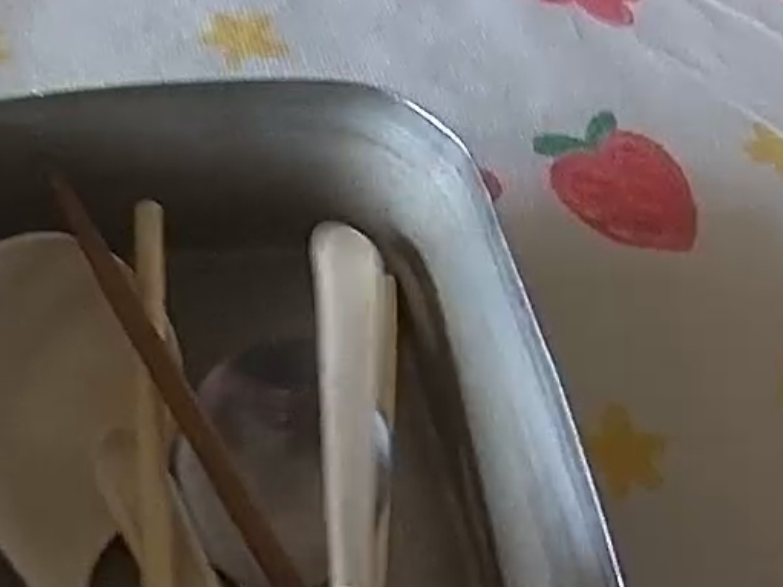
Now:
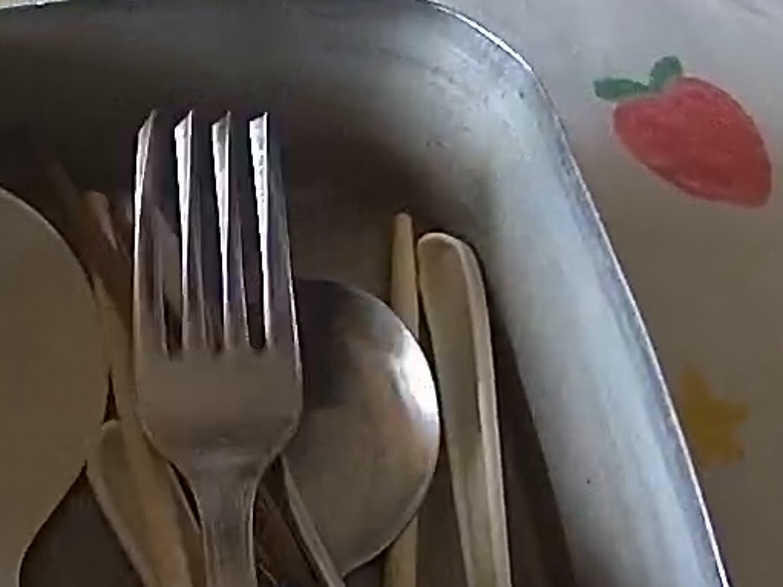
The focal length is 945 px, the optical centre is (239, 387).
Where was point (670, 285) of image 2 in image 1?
[598, 328]
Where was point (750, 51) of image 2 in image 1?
[682, 102]
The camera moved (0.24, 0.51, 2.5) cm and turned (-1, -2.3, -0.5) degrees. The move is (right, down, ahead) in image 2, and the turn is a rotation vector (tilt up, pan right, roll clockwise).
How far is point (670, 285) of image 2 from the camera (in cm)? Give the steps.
Match in image 1: (598, 328)
Lens distortion: too large to triangulate
Depth ≈ 19.8 cm
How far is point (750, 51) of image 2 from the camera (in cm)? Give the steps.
Match in image 1: (682, 102)
Lens distortion: too large to triangulate
Depth ≈ 24.5 cm
